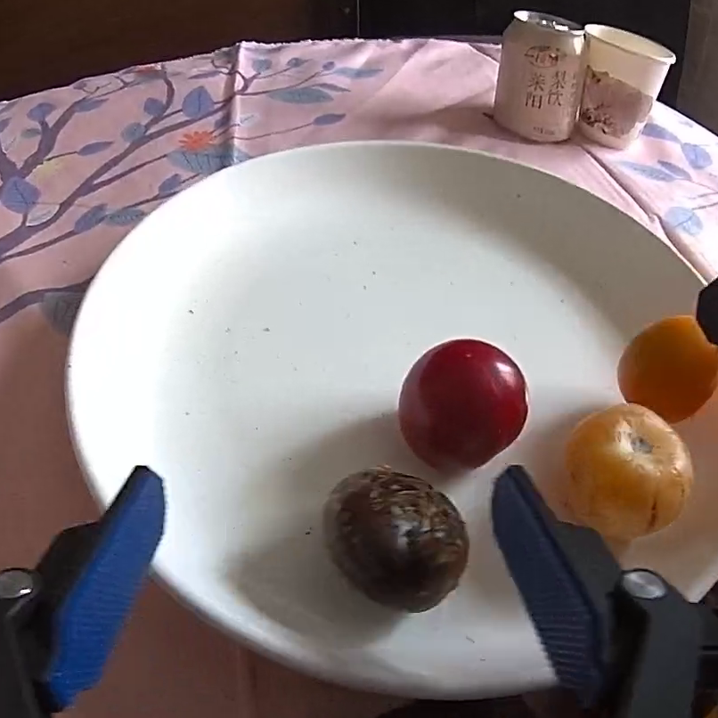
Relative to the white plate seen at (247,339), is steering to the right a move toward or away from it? away from
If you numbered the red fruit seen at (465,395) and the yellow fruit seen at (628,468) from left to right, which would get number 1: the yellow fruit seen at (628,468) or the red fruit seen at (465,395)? the red fruit
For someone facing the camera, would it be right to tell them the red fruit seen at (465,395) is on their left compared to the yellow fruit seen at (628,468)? no
